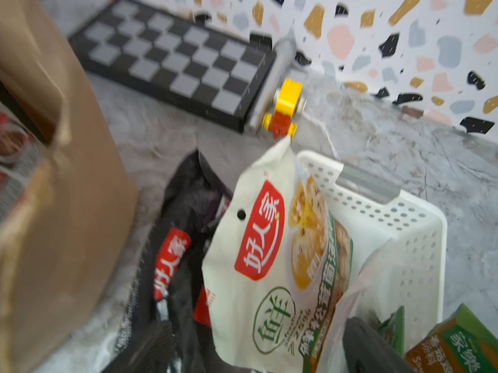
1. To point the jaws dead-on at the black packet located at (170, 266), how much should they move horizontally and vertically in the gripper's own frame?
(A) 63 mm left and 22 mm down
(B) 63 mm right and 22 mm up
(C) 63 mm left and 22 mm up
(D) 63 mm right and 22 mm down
A
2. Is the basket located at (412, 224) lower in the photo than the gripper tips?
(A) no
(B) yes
A
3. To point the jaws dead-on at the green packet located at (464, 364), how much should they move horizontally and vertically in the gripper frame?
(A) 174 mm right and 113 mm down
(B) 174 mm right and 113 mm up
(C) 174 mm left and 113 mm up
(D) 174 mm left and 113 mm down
A
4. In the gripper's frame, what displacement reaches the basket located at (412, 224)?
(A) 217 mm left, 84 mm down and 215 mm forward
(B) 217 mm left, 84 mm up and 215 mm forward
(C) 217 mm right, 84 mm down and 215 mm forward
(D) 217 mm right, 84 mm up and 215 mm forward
C
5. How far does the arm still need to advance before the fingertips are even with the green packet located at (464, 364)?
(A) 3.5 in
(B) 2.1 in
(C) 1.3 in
B
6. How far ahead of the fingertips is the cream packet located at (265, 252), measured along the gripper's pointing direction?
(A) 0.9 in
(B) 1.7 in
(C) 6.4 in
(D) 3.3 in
D
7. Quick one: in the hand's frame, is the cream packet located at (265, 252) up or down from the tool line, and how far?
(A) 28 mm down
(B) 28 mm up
A
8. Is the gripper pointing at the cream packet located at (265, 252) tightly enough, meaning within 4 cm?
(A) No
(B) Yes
B
